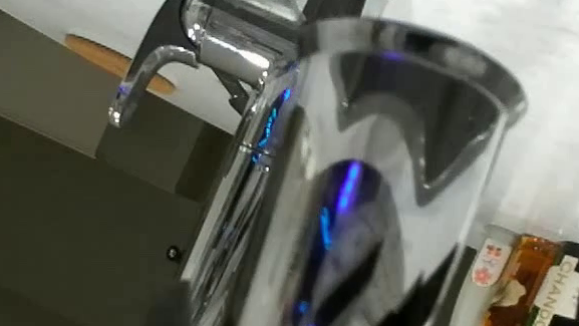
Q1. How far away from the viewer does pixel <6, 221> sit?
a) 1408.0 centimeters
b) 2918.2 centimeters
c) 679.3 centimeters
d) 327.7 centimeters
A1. c)

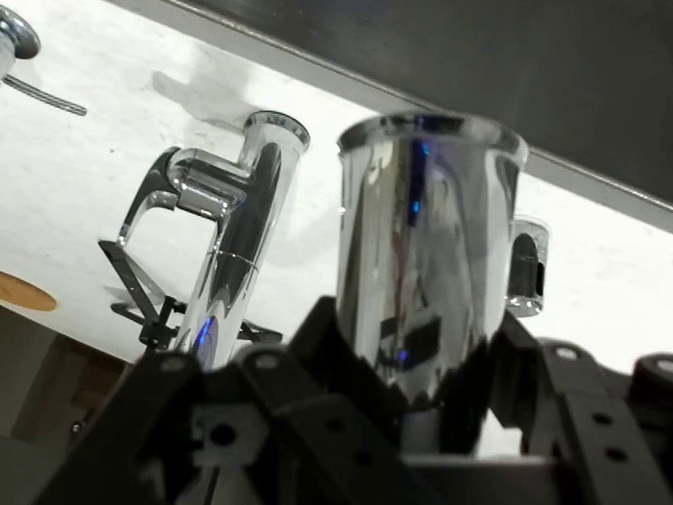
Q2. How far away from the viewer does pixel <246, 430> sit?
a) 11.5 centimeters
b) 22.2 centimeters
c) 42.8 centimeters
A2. a)

